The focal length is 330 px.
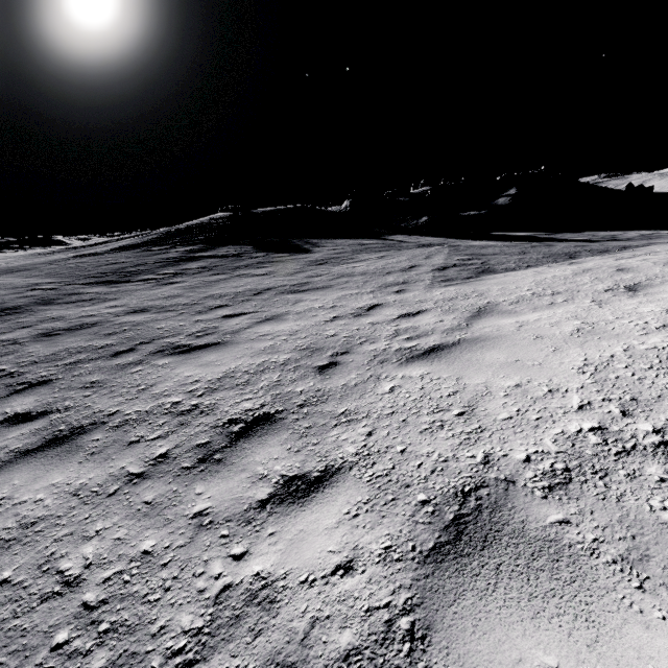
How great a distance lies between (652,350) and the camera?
2.96 m

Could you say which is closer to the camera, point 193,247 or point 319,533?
point 319,533

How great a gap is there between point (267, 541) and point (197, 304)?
25.7 ft

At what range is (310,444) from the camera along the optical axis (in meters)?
2.99

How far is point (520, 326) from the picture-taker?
170 inches

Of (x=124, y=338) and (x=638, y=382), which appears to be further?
(x=124, y=338)

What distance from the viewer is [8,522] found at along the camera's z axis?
2.60m

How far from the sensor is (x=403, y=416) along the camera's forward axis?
3.02 meters

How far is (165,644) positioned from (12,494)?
7.54 feet

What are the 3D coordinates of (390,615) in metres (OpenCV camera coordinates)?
(0.27, 1.32, 1.56)

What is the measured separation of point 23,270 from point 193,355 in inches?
688

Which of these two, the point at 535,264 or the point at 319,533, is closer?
the point at 319,533

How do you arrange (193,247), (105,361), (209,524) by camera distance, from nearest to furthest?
(209,524), (105,361), (193,247)

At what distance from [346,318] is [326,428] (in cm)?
339

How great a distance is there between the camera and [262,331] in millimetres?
6324

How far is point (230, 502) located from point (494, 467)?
1.90 metres

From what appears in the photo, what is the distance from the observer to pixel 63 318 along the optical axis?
8516 millimetres

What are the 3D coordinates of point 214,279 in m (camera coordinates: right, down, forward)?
(-4.30, -1.97, 12.02)

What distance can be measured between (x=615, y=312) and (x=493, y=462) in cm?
312

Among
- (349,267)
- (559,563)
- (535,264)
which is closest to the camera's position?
(559,563)

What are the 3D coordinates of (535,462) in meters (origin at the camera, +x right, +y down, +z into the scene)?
(1.30, 0.83, 2.16)

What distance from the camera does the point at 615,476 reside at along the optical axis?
6.30 ft

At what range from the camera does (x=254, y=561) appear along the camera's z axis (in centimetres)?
203
